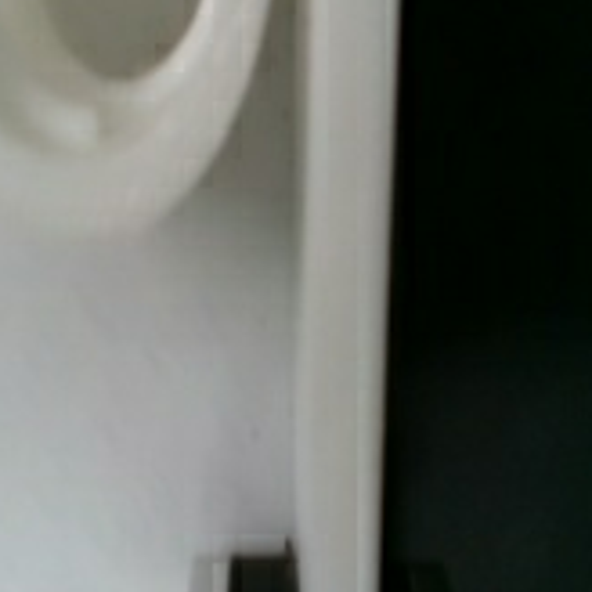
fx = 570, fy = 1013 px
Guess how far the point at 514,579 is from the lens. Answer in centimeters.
9.5 cm
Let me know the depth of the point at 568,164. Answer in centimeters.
8.3 cm
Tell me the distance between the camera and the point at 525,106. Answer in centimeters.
8.1 cm
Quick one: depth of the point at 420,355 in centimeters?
8.8 cm
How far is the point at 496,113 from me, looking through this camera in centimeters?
8.1 cm
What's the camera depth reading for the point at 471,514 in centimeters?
9.2 cm
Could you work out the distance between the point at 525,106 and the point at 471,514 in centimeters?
3.7 cm
